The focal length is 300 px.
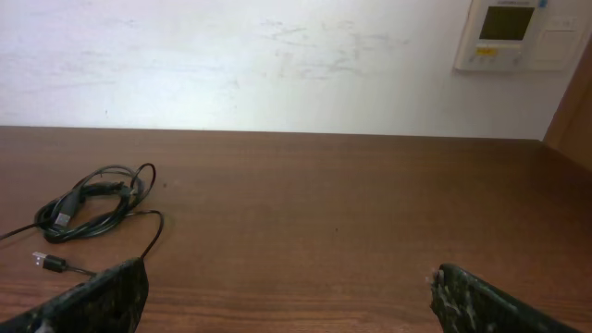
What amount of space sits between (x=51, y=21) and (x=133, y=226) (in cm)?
43.2

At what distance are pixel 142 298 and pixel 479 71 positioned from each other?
26.37 inches

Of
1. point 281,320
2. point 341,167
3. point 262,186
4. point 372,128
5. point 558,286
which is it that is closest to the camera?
point 281,320

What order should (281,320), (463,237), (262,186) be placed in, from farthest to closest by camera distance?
(262,186) > (463,237) > (281,320)

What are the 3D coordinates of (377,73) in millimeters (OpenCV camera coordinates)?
(163, -178, 578)

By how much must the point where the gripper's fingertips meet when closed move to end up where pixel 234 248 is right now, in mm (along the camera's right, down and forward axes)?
(-66, 58, 243)

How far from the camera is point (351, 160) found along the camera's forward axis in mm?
533

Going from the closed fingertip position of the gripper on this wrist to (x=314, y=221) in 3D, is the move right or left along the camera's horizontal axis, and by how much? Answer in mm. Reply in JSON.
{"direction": "right", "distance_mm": 26}

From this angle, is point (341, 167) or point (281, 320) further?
point (341, 167)

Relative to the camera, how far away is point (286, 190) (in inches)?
17.53

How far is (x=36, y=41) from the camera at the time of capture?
539 mm

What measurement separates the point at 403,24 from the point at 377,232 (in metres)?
0.387

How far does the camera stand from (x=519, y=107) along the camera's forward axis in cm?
61.4

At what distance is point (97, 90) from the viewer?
58.3 centimetres

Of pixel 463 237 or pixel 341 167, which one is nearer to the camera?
pixel 463 237

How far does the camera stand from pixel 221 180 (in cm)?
45.9

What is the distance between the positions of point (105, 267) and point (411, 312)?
305 millimetres

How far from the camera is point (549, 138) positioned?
635 mm

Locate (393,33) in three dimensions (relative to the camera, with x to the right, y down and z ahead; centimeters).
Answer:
(18.3, -24.0, 54.4)

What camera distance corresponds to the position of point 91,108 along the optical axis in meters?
0.600

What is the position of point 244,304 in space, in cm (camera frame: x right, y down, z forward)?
(-4.5, 12.9, 27.6)

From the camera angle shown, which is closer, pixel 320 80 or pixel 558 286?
pixel 558 286

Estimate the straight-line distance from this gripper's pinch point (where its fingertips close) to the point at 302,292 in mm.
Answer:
215

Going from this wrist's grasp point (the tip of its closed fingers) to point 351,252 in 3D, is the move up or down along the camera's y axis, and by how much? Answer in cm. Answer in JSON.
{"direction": "down", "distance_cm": 6.4}

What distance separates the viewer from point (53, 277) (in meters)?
0.295

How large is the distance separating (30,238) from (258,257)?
0.861ft

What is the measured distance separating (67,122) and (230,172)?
401mm
